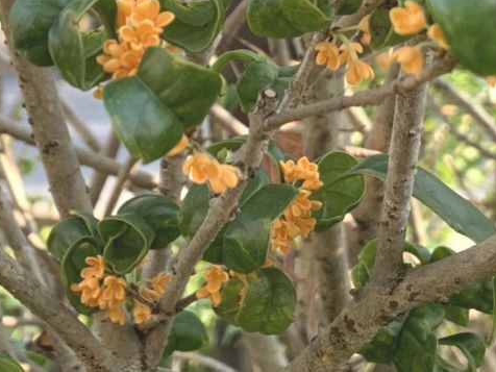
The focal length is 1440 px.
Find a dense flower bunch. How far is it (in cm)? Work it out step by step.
Pixel: (116, 292)
Edges: (71, 284), (154, 300)
Apparent size = sqrt((154 - 71)^2 + (300 - 284)^2) = 85 px
True size ≈ 3.0 cm
Distance = focal length * true size / apparent size = 1440 * 3.0 / 85 = 50.8 cm
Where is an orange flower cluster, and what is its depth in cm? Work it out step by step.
Pixel: (298, 204)
Edges: (284, 252), (307, 159)
Apparent size = sqrt((307 - 284)^2 + (252 - 159)^2) = 96 px
True size ≈ 3.3 cm
Distance = focal length * true size / apparent size = 1440 * 3.3 / 96 = 49.5 cm
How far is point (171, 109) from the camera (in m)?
0.403
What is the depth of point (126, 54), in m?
0.406
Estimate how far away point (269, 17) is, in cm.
43.0
